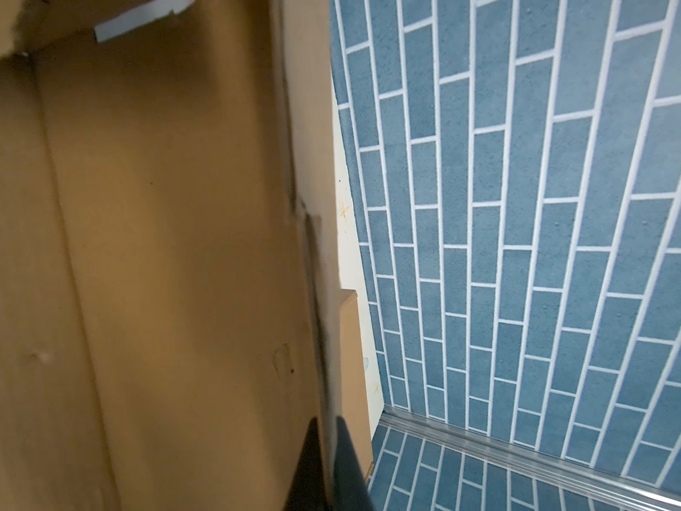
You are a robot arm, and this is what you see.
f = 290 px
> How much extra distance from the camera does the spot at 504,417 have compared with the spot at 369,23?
approximately 182 millimeters
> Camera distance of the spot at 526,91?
approximately 359 millimeters
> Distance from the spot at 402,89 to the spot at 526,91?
approximately 147 millimeters
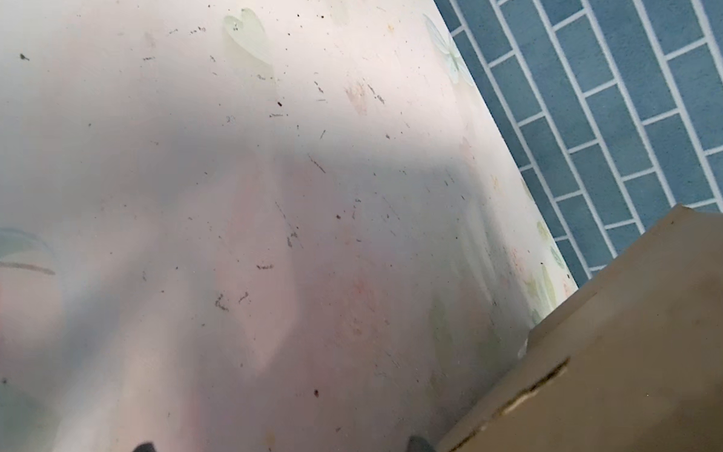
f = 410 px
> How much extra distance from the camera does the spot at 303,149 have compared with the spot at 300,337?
approximately 45 millimeters
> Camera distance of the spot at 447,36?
approximately 545 millimeters
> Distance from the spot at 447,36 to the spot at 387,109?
approximately 259 millimeters
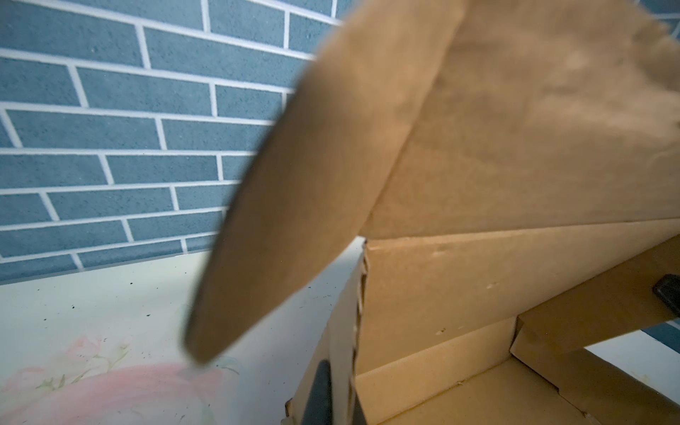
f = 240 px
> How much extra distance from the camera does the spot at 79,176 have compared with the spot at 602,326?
approximately 70 millimeters
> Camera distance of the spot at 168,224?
approximately 355 millimeters
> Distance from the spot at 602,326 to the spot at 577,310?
approximately 19 millimeters
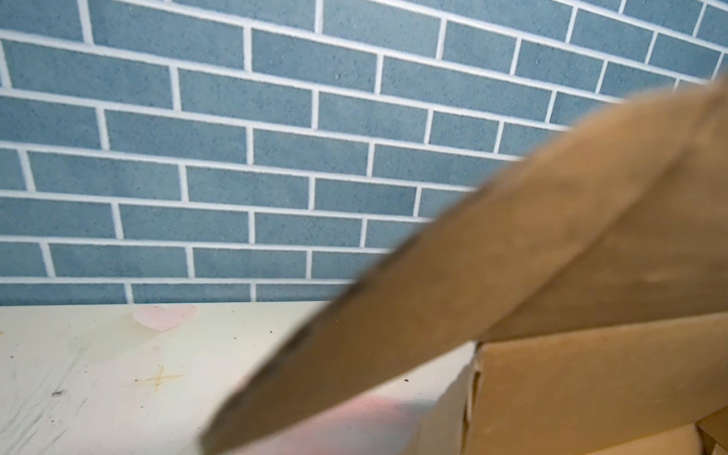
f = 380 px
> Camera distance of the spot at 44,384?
approximately 313 millimeters
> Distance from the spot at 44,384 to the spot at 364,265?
approximately 308 millimeters
